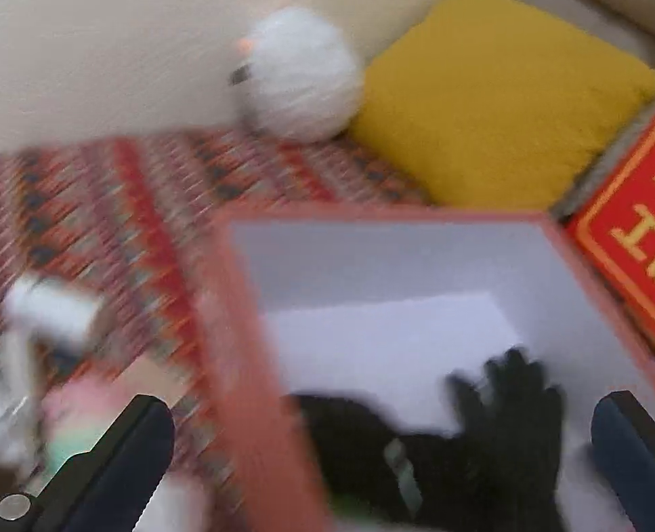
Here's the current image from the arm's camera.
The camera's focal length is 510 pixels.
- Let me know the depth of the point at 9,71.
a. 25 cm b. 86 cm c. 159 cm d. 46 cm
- d.
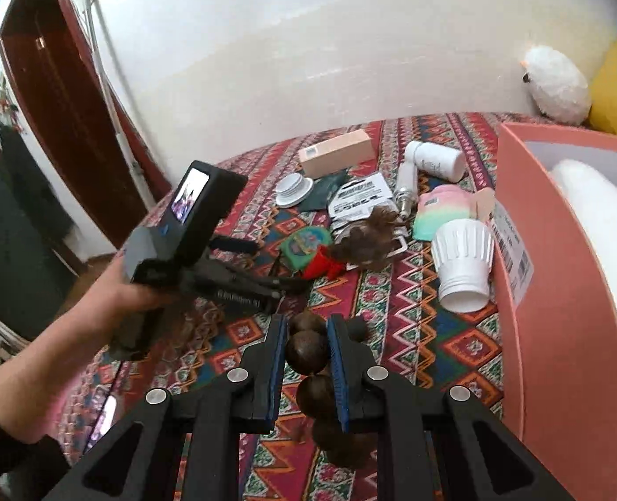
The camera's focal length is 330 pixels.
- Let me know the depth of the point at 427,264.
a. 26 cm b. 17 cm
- a.
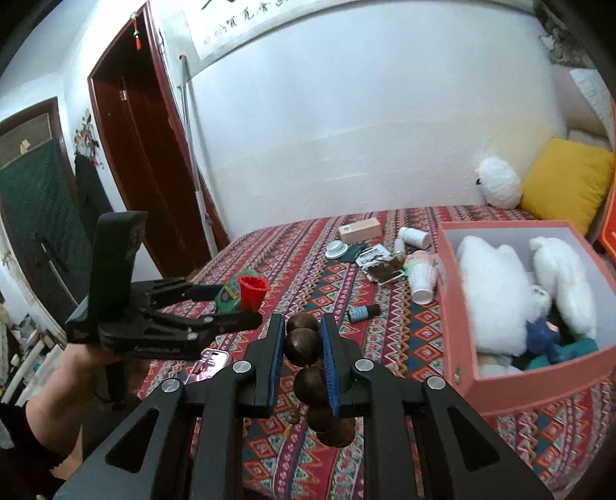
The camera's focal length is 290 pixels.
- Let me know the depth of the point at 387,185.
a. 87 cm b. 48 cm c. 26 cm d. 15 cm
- a.
